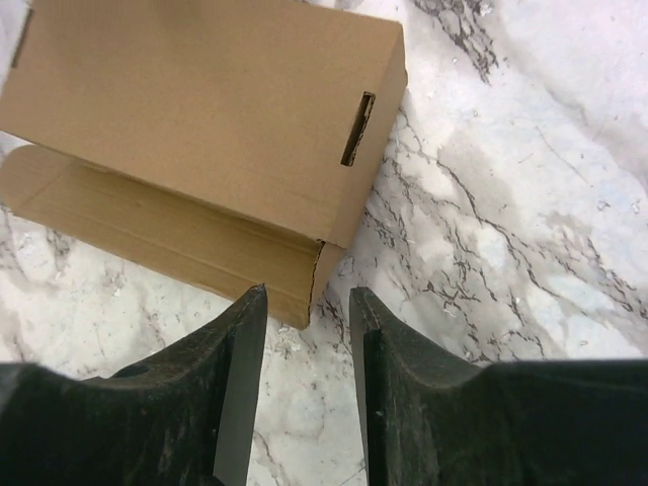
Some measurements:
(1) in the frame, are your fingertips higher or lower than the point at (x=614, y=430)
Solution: Higher
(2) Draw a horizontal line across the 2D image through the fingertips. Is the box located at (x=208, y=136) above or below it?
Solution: Above
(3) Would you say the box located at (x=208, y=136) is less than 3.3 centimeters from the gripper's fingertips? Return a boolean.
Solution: False
